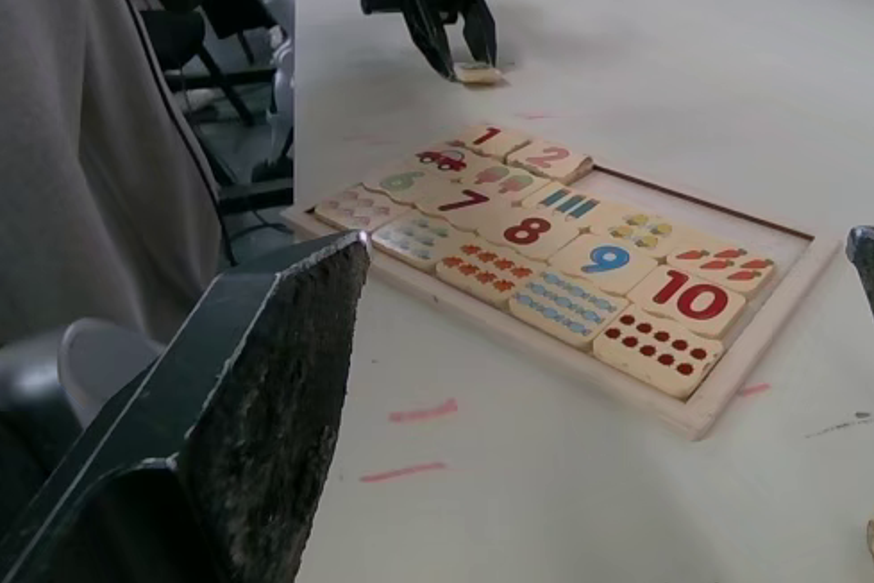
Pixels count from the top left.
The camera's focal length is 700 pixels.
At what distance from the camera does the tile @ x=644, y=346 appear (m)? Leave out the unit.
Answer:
0.223
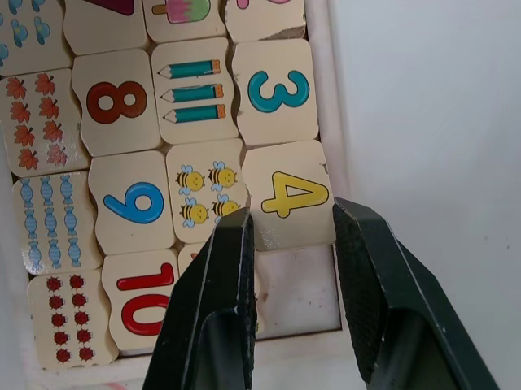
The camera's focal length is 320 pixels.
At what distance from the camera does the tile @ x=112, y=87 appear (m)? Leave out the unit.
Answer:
0.110
